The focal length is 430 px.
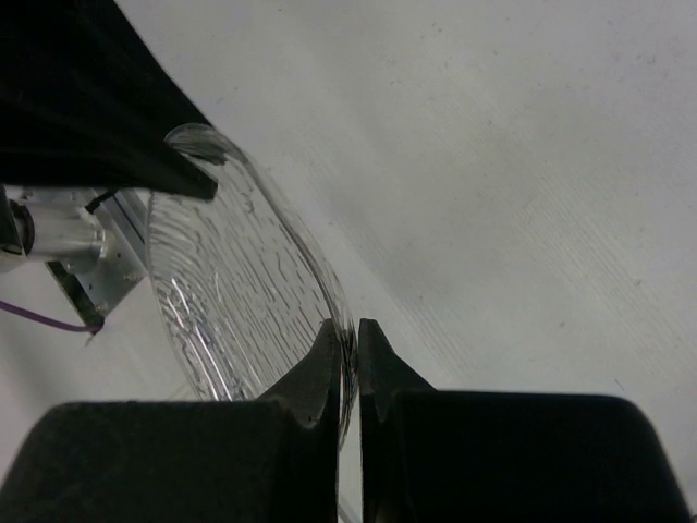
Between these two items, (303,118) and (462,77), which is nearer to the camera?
(462,77)

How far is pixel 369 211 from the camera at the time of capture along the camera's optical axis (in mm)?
394

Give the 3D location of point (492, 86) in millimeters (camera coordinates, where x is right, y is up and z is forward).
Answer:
(115, 147, 353)

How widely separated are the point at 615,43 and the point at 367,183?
221 mm

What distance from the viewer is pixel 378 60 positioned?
0.38 meters

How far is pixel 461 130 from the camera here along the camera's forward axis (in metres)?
0.36

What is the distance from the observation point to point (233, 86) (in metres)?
0.43

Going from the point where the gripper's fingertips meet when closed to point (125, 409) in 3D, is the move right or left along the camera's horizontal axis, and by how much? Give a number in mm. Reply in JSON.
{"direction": "left", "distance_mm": 17}

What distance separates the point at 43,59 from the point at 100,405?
126 millimetres

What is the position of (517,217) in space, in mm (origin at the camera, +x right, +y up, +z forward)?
(136, 39, 353)

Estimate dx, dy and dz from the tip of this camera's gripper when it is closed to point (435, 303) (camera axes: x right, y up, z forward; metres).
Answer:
(0.074, -0.011, 0.231)

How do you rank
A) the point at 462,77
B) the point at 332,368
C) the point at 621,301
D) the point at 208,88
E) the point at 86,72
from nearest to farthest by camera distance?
1. the point at 332,368
2. the point at 86,72
3. the point at 621,301
4. the point at 462,77
5. the point at 208,88

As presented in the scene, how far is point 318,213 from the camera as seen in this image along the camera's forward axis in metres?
0.41

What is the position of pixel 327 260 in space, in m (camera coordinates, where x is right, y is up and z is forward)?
(-0.025, 0.003, 0.413)

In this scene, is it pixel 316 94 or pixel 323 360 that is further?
pixel 316 94

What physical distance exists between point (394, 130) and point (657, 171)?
0.682 feet

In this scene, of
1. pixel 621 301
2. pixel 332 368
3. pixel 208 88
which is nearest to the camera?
pixel 332 368

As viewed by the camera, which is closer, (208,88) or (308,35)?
(308,35)

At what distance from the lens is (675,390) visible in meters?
0.32

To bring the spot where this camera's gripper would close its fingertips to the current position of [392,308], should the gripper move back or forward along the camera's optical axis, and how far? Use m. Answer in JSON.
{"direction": "forward", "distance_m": 0.244}

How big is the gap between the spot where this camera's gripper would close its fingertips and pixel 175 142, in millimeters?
97

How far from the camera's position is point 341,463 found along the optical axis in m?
0.08

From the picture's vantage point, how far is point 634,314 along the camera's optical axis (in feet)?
1.08

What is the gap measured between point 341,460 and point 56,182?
0.15 metres

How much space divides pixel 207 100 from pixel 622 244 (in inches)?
16.13

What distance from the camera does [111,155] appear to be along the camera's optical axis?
150 mm

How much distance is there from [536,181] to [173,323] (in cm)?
29.0
